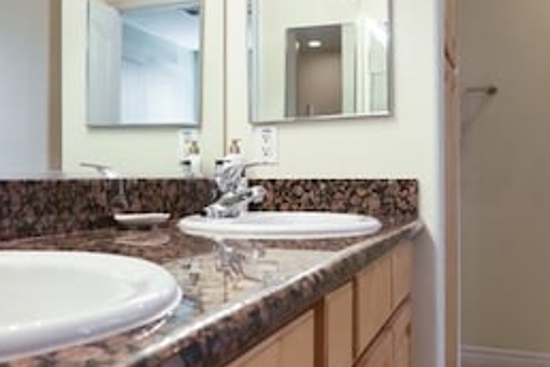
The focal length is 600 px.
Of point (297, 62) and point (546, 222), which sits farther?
point (546, 222)

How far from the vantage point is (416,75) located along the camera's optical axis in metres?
1.68

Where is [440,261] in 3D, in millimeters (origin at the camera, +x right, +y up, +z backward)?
(434, -207, -1692)

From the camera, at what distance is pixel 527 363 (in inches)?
124

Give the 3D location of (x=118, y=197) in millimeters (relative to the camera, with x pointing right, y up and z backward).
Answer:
(-350, -29, -1306)

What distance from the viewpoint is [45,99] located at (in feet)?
3.59

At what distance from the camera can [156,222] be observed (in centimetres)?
133

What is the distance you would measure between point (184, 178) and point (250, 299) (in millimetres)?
1084

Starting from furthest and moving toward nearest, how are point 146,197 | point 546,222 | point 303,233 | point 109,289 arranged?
point 546,222, point 146,197, point 303,233, point 109,289

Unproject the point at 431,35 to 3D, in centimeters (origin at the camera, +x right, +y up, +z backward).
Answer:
(41, 40, -166)

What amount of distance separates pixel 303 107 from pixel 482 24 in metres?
1.78

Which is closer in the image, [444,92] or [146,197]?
[146,197]

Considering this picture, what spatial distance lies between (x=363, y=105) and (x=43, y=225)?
3.22 ft

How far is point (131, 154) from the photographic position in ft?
4.72

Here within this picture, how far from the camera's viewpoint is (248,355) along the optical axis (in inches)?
22.8

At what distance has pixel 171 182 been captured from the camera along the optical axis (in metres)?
1.53

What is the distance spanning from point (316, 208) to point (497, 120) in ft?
5.80

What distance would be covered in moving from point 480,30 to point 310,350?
2.77m

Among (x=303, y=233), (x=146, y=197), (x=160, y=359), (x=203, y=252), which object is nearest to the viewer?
(x=160, y=359)

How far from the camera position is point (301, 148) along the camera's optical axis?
179 centimetres

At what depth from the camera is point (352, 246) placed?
3.23ft

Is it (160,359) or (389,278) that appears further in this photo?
(389,278)

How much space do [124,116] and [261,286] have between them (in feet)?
3.06
